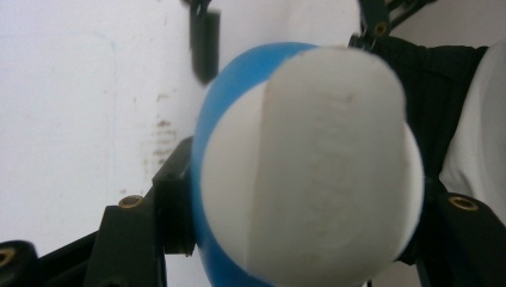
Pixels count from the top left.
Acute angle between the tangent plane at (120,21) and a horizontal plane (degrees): 0
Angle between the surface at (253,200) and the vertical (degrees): 65
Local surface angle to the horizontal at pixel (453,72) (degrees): 17
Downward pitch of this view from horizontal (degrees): 86
